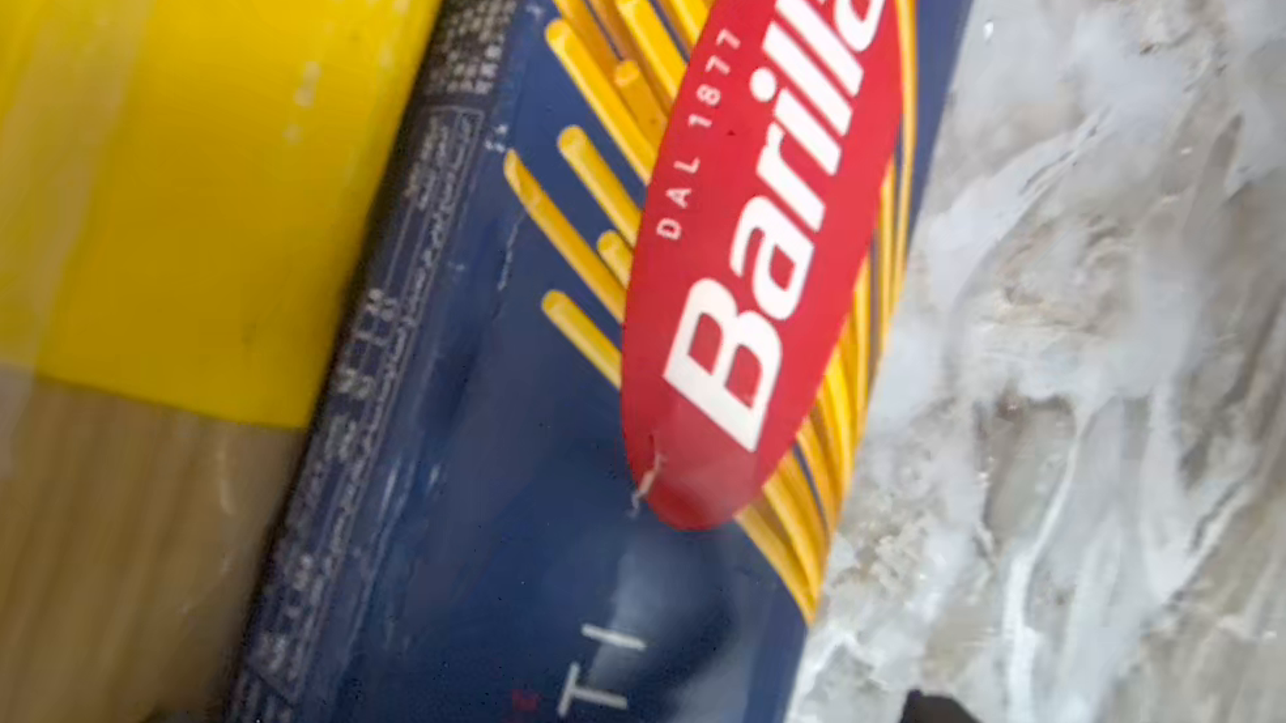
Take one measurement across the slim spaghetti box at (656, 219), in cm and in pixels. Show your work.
Real size: about 7.2 cm
Edge pixels: (401, 151), (900, 285)
Size in pixels = sqrt((900 - 401)^2 + (285 - 151)^2) = 517 px
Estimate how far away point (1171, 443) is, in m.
0.23
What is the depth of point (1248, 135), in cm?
23.9
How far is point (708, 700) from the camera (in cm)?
11.1
